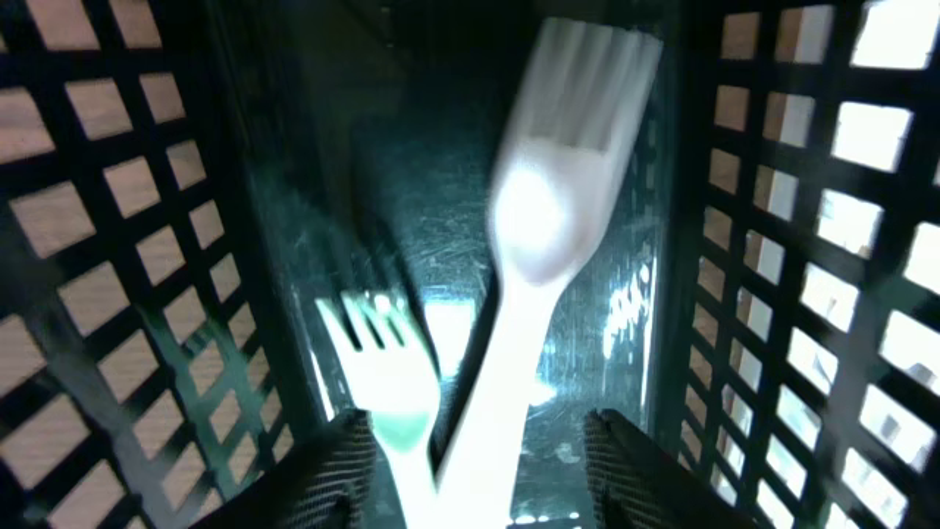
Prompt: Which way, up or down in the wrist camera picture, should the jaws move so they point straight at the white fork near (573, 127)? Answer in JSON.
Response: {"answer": "up"}

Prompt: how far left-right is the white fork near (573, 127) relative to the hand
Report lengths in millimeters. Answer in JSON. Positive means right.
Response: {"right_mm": 22}

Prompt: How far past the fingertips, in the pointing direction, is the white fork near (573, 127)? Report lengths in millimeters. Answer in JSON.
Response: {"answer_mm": 35}

